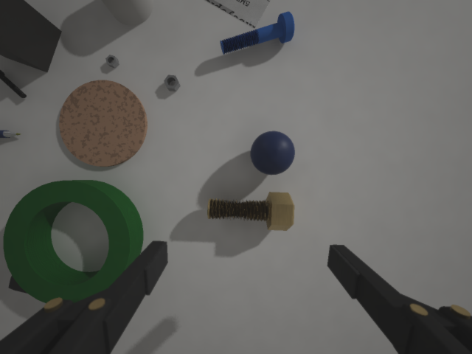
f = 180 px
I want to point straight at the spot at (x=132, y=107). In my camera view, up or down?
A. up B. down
A

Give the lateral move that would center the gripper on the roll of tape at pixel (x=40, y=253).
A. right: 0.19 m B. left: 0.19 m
B

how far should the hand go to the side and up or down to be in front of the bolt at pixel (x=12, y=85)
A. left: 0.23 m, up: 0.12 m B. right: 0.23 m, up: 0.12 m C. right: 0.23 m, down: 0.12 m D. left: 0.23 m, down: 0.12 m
A

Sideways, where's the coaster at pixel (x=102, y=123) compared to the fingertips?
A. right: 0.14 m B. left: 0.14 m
B

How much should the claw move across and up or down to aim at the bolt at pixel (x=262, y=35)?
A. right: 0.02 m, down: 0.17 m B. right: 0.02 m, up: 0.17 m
B

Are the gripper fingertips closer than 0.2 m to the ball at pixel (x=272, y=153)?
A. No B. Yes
B

